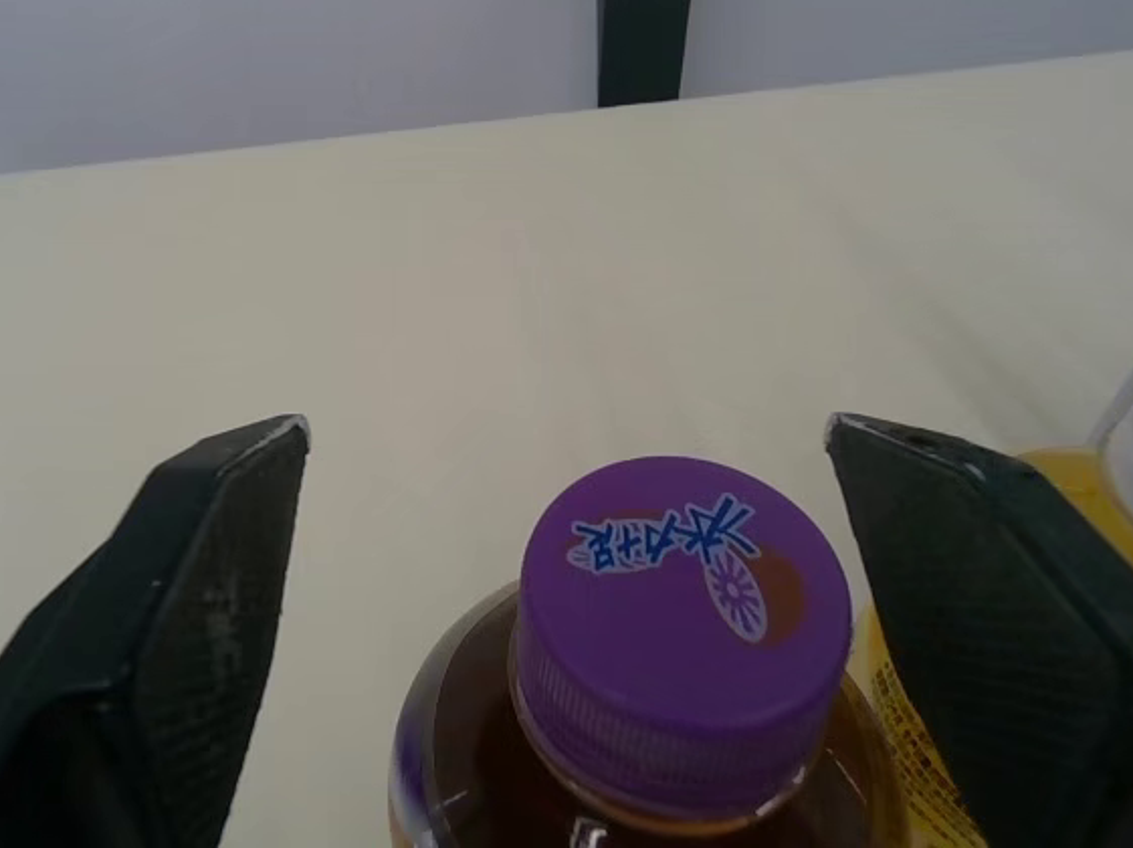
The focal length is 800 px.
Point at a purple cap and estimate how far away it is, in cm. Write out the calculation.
Location: (683, 645)
Endpoints: (635, 809), (720, 468)
Size in the image = √((720 - 635)² + (809 - 468)²) = 351 px
Actual size ≈ 3.6 cm
Distance = focal length · actual size / size in the image = 800 · 3.6 / 351 = 8.2 cm
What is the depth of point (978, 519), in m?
0.07
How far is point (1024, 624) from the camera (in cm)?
6.5
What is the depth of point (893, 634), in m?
0.08
